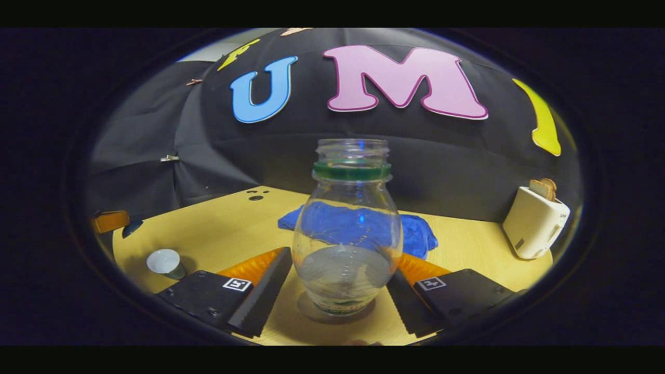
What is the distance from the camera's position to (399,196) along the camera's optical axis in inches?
18.52

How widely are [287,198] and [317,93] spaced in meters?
0.41

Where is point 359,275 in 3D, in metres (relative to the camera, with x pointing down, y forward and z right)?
(0.055, 0.083, 0.015)

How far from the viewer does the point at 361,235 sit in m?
0.08

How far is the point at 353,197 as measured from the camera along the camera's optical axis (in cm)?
7.7

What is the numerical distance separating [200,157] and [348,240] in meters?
0.85

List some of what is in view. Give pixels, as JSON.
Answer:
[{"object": "teacup", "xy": [165, 261]}, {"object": "round coaster", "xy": [311, 314]}, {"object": "white toaster", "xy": [535, 224]}, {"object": "clear water bottle", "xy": [347, 244]}]

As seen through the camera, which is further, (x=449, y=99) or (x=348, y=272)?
(x=449, y=99)

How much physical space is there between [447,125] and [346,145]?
40.4 centimetres

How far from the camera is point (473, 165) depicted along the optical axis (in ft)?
1.06

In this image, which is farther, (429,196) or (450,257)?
(429,196)

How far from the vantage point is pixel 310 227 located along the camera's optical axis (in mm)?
84

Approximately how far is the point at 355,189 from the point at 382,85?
1.367 feet

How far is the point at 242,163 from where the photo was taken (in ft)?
2.04

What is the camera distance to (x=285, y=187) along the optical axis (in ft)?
2.10

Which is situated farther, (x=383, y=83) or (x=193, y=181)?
(x=193, y=181)

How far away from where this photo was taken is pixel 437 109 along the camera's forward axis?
0.989 feet

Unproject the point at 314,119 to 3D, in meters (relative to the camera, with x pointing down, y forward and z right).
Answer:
(-0.250, 0.462, -0.058)
